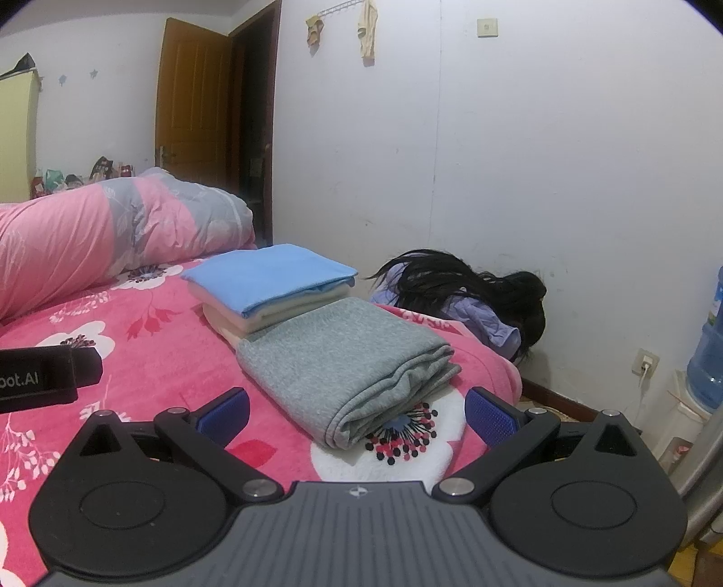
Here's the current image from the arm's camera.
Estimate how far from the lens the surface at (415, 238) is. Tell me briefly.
Estimated at 4.5 feet.

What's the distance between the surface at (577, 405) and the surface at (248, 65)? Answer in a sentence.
That's roughly 10.0 feet.

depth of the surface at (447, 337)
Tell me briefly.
Estimated at 1.9 feet.

